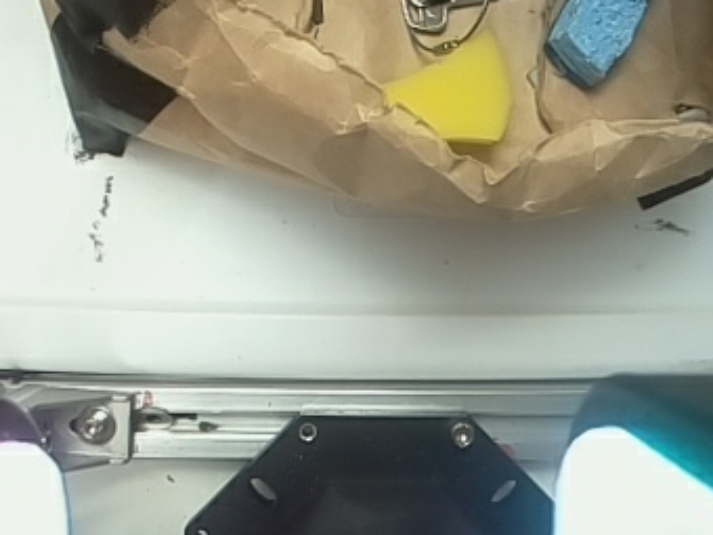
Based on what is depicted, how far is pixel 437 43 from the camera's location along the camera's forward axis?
292 mm

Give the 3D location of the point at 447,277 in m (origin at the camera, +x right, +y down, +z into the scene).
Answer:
(0.038, 0.004, 0.291)

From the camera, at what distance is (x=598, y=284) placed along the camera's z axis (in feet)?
0.969

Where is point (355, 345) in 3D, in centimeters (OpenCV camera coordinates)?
(0.0, 3.2, 28.9)

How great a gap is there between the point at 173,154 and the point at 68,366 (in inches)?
3.86

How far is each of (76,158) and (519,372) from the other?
0.669ft

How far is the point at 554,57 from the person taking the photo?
0.287 m

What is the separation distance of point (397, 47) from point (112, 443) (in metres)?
0.204

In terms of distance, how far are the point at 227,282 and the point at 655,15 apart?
0.212 metres

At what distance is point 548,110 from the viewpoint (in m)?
0.294

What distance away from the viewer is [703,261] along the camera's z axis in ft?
0.979

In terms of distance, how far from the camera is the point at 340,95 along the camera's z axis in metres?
0.183

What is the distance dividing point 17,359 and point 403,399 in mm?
161

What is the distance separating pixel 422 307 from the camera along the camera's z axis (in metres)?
0.291

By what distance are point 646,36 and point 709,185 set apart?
0.068 m

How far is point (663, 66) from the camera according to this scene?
0.293 m

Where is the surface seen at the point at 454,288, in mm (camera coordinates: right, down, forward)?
(40, 9, 291)

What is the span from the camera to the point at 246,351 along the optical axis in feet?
0.936
